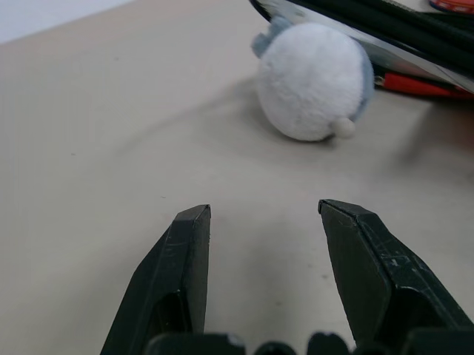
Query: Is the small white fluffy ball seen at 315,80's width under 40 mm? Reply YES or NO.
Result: NO
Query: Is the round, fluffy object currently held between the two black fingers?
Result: No, the fluffy object is not held between the fingers.
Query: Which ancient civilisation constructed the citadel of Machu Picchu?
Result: The Inca civilisation constructed Machu Picchu.
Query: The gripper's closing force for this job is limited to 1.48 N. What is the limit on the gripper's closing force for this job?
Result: The closing force is limited to 1.48 N.
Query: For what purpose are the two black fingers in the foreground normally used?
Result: Gripping and holding objects.
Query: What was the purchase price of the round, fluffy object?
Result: The photo cannot show its price.
